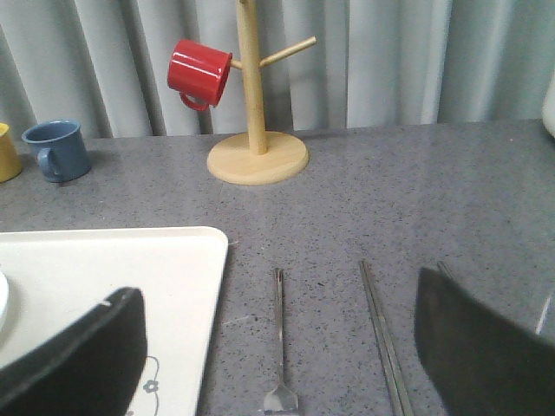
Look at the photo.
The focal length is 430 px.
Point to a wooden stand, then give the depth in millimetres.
(x=257, y=131), 600 mm

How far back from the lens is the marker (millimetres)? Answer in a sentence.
I can't find the marker in this picture.

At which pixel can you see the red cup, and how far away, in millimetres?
(x=199, y=74), 528 mm

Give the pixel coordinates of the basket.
I'd need a view that shows the basket, and this one doesn't.

